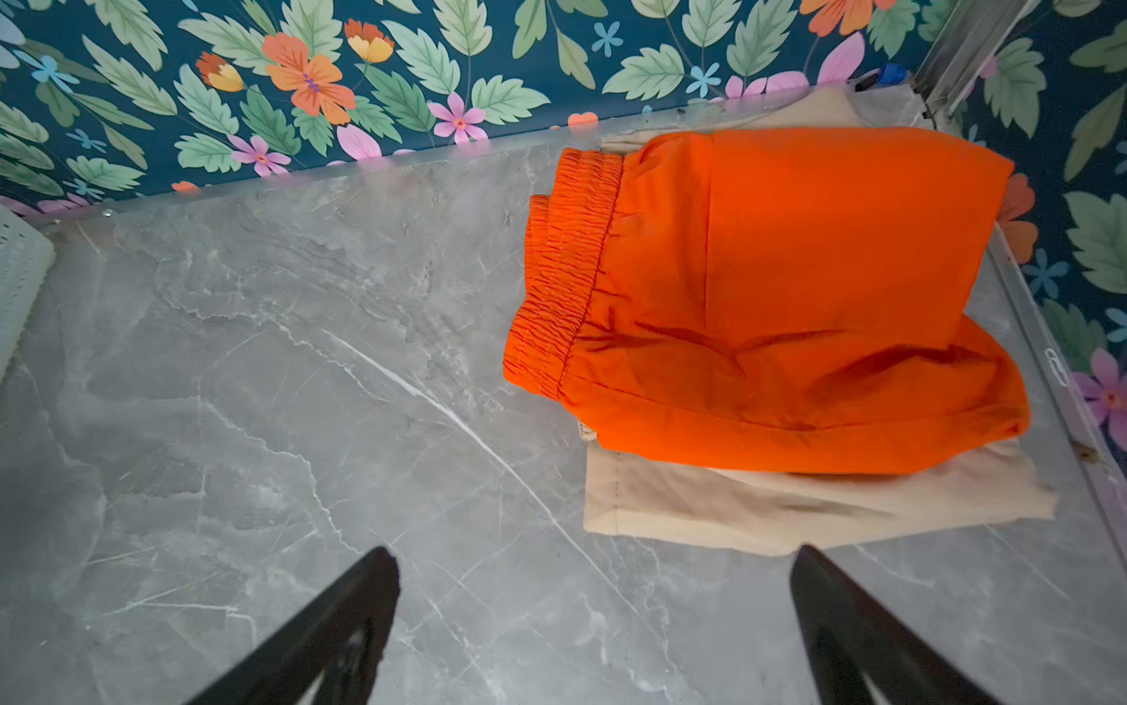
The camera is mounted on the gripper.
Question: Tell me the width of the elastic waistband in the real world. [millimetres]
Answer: 54 millimeters.

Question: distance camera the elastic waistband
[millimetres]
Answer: 272 millimeters.

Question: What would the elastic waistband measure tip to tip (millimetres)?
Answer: 168 millimeters.

